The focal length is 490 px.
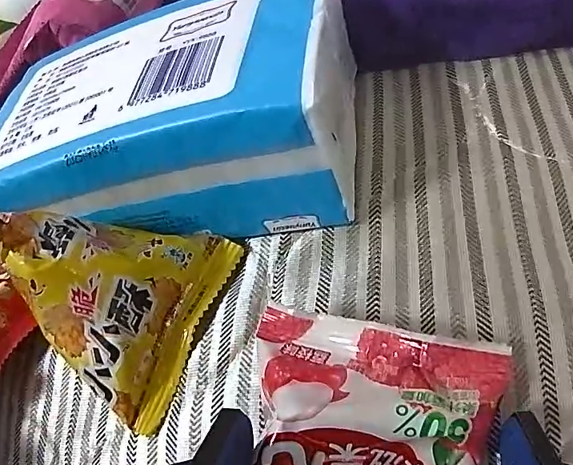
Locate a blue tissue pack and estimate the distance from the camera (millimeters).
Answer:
(176,101), 138 millimeters

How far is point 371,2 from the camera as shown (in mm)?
182

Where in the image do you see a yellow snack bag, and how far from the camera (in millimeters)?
[120,300], 143 millimeters

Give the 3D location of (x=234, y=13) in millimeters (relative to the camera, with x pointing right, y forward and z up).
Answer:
(-20, 156, 75)

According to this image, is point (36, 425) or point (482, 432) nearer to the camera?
point (482, 432)

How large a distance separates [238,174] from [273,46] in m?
0.039

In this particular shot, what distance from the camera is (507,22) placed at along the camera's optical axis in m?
0.175

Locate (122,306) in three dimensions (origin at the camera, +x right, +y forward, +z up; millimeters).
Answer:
(-50, 144, -21)

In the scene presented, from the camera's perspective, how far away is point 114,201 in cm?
16.2

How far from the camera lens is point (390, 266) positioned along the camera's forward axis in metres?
0.151

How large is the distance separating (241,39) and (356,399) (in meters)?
0.109

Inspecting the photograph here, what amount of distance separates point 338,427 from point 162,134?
0.091 metres

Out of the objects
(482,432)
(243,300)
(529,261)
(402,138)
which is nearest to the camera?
(482,432)

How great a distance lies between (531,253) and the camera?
0.138m

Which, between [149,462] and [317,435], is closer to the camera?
[317,435]

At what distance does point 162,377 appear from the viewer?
0.494 ft

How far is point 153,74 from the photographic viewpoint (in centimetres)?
15.1

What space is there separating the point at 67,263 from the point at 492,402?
123 millimetres

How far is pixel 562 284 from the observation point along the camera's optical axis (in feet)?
0.418
